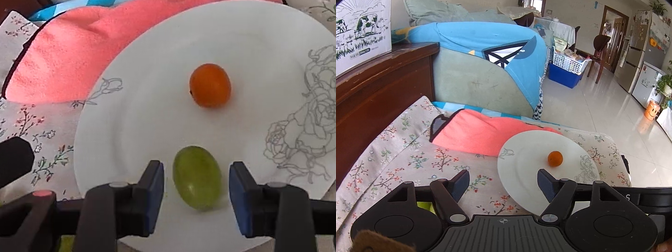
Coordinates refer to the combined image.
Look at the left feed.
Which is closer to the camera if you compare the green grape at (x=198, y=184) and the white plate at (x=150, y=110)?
green grape
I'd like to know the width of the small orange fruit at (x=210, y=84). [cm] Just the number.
2.9
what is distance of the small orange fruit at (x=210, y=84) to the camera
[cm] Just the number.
23.8
